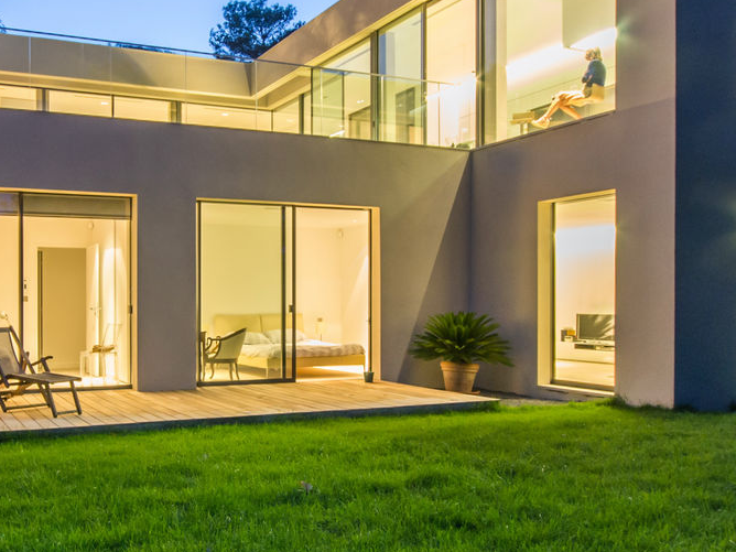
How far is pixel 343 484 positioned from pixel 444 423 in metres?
2.86

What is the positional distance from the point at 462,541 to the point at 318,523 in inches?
28.7

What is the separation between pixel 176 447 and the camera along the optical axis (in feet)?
18.8

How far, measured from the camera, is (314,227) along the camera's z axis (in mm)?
10491

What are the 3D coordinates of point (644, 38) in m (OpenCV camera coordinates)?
(2.94, -2.58, 9.15)

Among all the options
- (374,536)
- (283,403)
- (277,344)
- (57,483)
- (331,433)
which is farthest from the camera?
(277,344)

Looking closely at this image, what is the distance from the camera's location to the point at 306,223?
10.4 metres

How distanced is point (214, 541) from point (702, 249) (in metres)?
7.03

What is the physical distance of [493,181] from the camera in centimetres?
1119

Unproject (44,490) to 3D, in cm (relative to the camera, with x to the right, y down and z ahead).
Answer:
(-198, 131, 429)

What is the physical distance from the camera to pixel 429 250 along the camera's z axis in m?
11.1

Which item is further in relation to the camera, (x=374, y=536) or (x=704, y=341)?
(x=704, y=341)

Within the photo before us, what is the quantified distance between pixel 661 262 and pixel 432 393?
9.36 feet

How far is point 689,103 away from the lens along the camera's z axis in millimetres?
8848

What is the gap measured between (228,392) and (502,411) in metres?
3.19

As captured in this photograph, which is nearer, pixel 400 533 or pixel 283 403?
pixel 400 533

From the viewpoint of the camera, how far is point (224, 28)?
1394 inches

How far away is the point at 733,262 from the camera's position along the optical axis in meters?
9.04

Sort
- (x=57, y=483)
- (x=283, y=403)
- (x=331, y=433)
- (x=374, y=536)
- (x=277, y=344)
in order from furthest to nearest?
(x=277, y=344)
(x=283, y=403)
(x=331, y=433)
(x=57, y=483)
(x=374, y=536)

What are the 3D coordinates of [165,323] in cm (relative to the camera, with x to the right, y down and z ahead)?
(-252, 59, 903)

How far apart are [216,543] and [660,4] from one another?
25.9ft

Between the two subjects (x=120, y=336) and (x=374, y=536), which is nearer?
(x=374, y=536)

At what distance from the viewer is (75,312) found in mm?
9312
